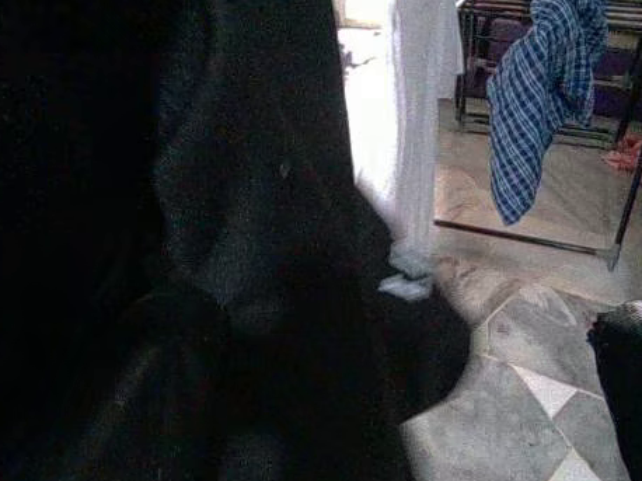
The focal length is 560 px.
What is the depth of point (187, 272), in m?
0.093
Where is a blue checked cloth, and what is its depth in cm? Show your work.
Position in the image: (540, 83)
Opposite edges: (490, 81), (593, 101)
Span in pixels = sqrt((593 - 490)^2 + (101 - 81)^2) = 105 px
Actual span ≈ 17.3 cm
Distance = focal length * actual span / span in pixels = 560 * 17.3 / 105 = 92.3 cm
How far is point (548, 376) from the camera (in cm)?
110.9
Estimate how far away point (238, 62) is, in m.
0.082
